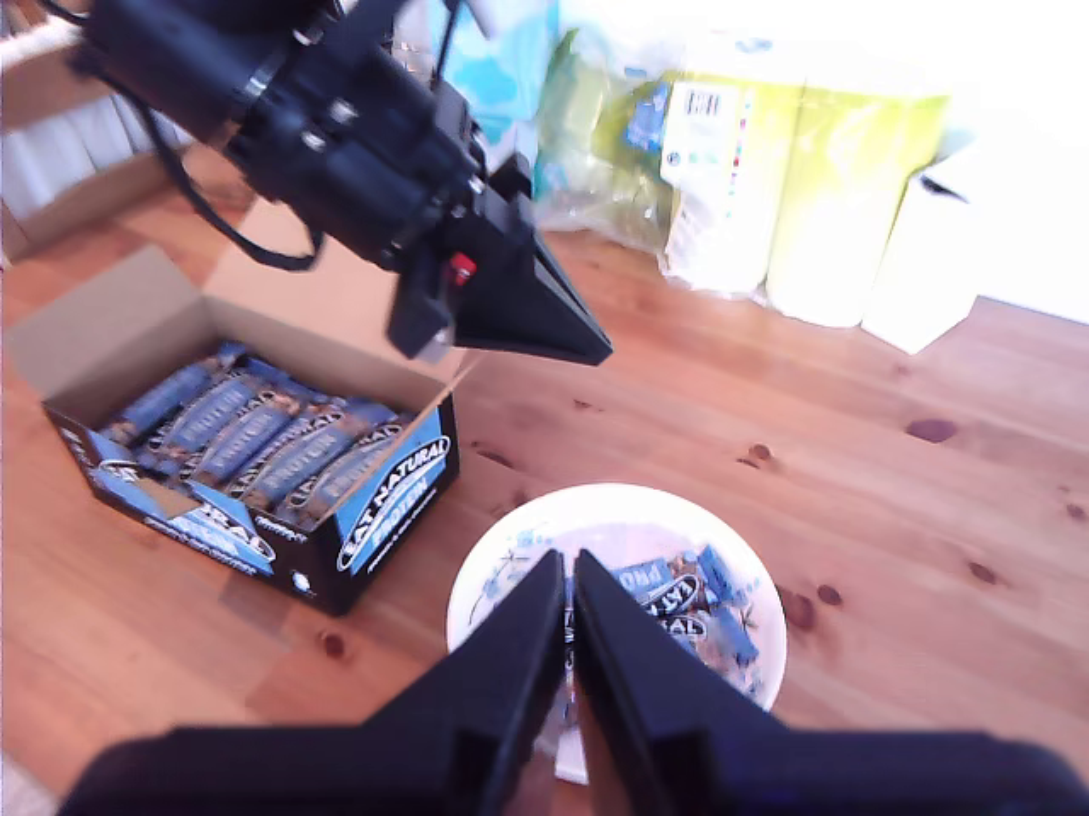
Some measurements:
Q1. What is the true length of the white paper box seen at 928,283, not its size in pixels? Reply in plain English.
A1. Probably 6.8 in.

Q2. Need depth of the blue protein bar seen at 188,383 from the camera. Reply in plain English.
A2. Roughly 22.5 in.

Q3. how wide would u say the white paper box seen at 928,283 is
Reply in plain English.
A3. Maybe 3.1 in.

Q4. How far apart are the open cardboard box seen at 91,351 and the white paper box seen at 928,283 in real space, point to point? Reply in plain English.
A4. The distance is about 25.4 in.

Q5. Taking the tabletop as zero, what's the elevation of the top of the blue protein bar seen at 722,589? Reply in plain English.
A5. Its top is 1.1 in up.

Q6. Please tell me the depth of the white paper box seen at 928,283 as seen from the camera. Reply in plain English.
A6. 25.5 in from the camera.

